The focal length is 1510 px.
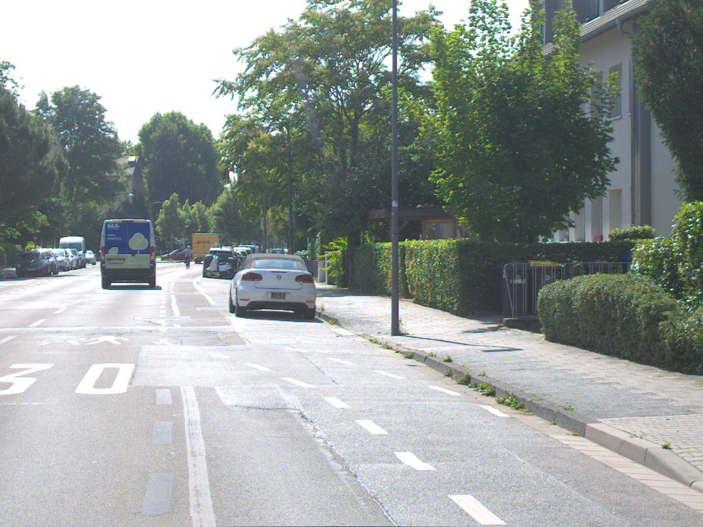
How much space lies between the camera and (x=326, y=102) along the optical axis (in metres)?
57.6

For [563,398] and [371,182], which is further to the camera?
[371,182]

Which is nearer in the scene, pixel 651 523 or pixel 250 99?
pixel 651 523

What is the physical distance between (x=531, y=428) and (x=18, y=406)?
5.14 metres

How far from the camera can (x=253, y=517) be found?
29.2 ft

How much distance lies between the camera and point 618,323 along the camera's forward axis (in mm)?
19590

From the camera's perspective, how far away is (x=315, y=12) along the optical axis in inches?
2056

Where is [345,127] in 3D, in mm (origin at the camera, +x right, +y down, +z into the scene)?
(-221, -4755, 52946)

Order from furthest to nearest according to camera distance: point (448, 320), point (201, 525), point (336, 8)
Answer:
point (336, 8) > point (448, 320) > point (201, 525)

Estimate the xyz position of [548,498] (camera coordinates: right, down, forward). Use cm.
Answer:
(127, 151, 973)

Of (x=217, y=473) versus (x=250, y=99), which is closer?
(x=217, y=473)

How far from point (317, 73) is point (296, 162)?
3.18 m

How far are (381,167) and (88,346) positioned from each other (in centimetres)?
2620

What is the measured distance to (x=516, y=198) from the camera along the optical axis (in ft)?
98.8

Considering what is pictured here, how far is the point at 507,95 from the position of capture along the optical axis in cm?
3044

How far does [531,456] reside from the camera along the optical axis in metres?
11.8

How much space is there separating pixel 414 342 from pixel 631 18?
45.1 ft

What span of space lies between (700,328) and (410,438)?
5611 millimetres

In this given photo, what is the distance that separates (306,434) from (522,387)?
14.5 ft

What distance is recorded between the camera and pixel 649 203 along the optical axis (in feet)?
113

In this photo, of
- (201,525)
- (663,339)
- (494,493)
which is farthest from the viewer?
(663,339)

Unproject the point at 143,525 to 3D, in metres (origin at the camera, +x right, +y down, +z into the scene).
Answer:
(-1.19, 1.50, 8.64)

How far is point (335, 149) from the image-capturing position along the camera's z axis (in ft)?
177
